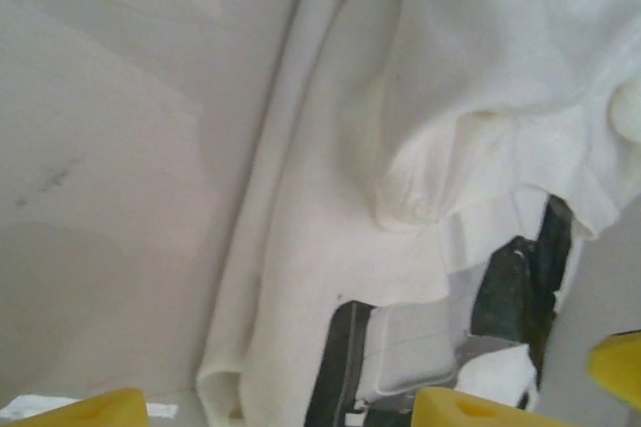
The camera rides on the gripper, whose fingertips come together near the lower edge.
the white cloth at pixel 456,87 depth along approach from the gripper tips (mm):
42
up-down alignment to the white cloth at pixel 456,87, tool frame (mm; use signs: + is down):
-56
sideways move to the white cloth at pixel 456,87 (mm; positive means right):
40
